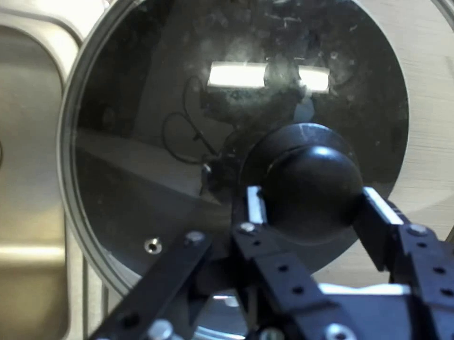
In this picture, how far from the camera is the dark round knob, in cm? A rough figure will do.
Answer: 15 centimetres.
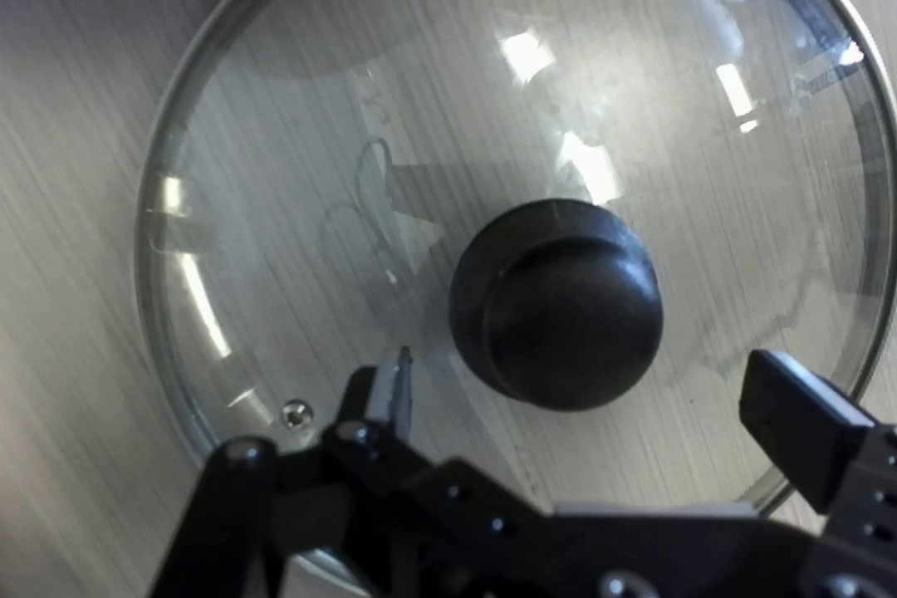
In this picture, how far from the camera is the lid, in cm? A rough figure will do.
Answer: 20 centimetres.
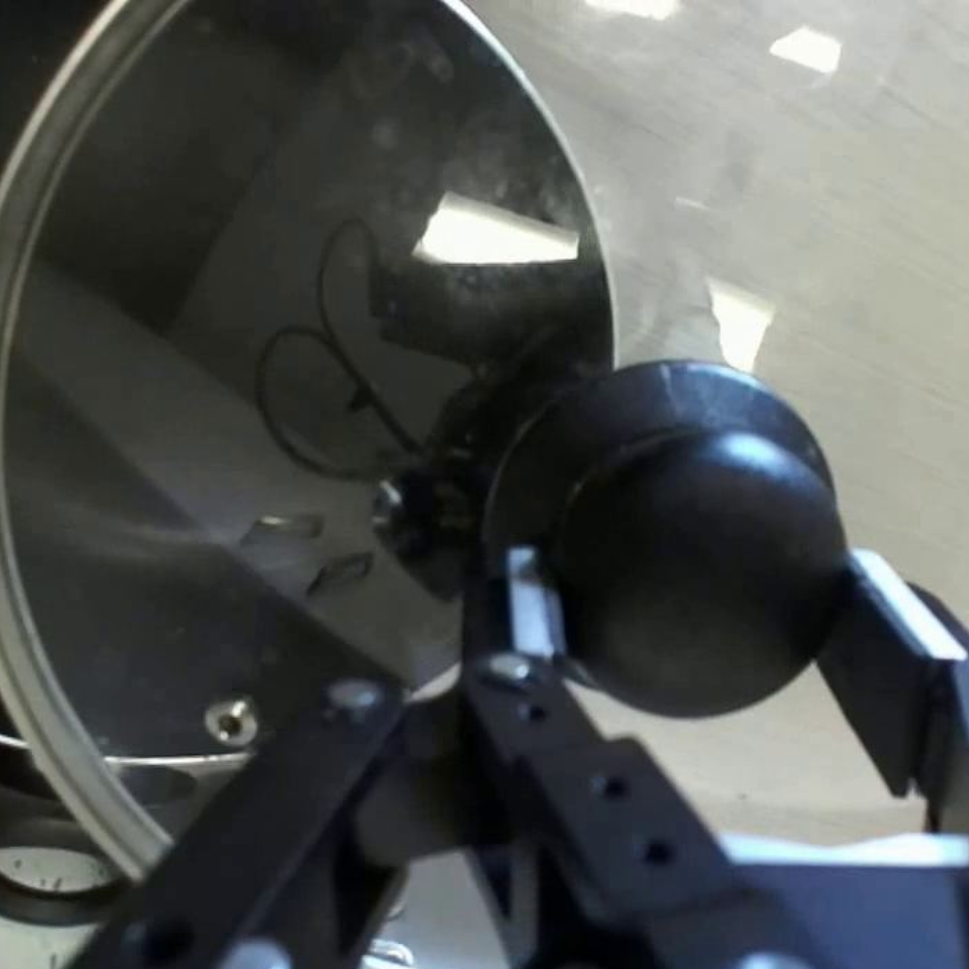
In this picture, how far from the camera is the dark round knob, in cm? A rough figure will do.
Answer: 15 centimetres.
